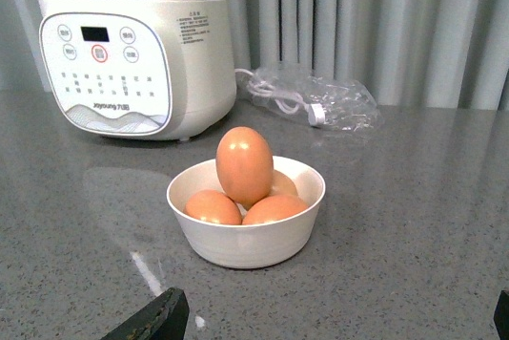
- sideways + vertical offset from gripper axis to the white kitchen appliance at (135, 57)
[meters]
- Adjust 0.191 m left and 0.012 m up.
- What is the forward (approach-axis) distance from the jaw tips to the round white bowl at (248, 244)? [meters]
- That'd be 0.133 m.
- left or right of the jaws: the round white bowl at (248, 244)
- Left, that's it.
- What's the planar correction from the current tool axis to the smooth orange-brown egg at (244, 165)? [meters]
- It's 0.050 m left and 0.034 m down in the gripper's frame.
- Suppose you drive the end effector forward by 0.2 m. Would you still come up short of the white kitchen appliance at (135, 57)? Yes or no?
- yes
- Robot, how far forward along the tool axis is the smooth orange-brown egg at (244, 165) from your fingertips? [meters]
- Close to 0.172 m.
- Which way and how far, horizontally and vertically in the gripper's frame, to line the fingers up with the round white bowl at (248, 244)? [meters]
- In the tool frame, pointing the fingers straight at the round white bowl at (248, 244) calls for a shift of 0.045 m left and 0.075 m down.
